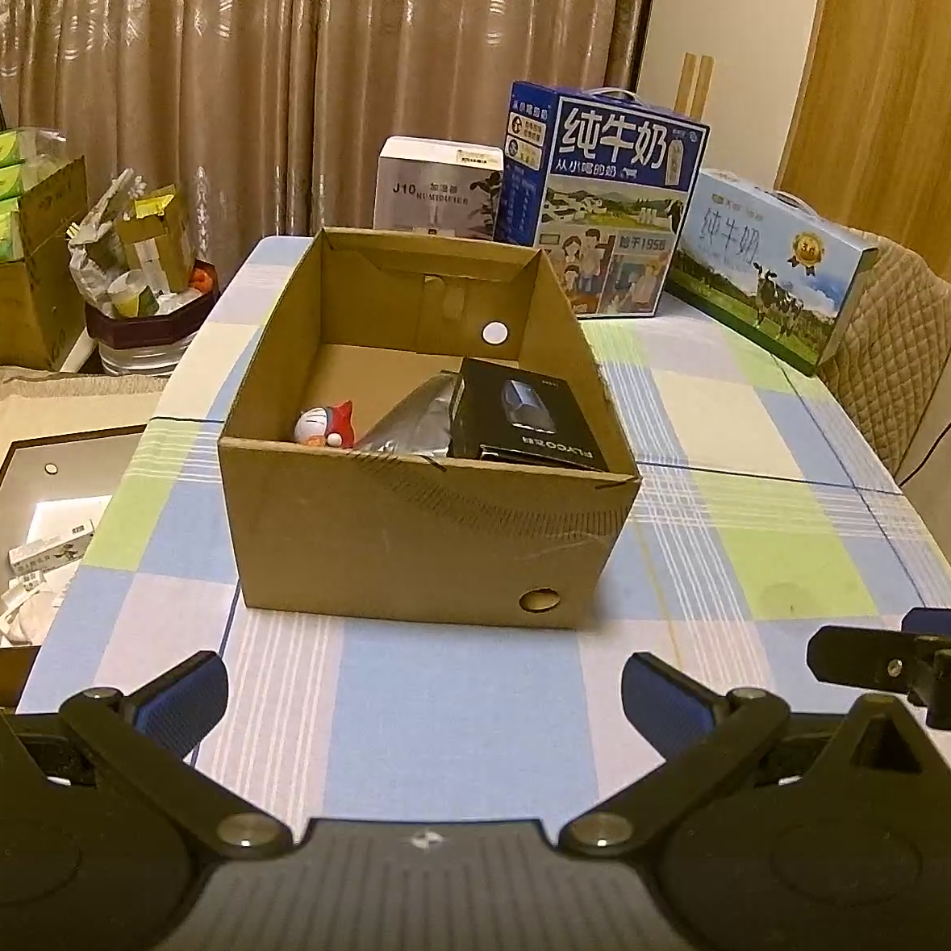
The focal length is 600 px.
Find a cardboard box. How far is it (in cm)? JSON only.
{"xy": [331, 529], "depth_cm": 31.1}
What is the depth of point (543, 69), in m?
1.25
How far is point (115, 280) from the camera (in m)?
1.03
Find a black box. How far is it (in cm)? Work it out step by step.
Location: (511, 413)
Edges: (453, 406), (584, 420)
Span in pixels = √((584 − 453)² + (420 − 406)²) = 132 px
Real span ≈ 8.4 cm
Distance from the camera = focal length × real span / span in pixels = 600 × 8.4 / 132 = 38.2 cm
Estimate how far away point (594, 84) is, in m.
1.22
